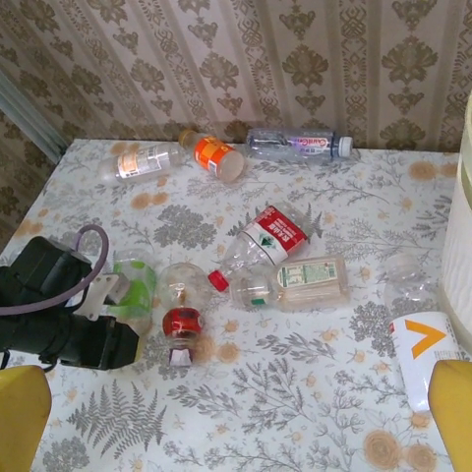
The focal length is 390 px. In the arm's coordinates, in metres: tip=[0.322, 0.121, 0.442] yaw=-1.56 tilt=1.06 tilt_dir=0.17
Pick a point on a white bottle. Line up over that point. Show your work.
White bottle: at (423, 334)
Where the gripper would land: (345, 469)
Gap right in the image ≈ 0.108 m
Gap up in the image ≈ 0.121 m
Image right, in the arm's axes = (cos(yaw), sin(yaw)) = (cos(-1.56), sin(-1.56)) = (0.011, -1.000)
Image up, in the arm's axes = (-sin(yaw), cos(yaw)) = (1.000, 0.011)
Move = gap right × image right + gap up × image up = 0.108 × (0.011, -1.000) + 0.121 × (1.000, 0.011) = (0.122, -0.107) m
Goal = tip + move = (0.322, 0.121) + (0.122, -0.107) = (0.444, 0.014) m
Distance to move = √(0.122² + (-0.107)²) = 0.162 m
Already lined up (within 0.02 m)? 0.162 ≥ 0.02, so no
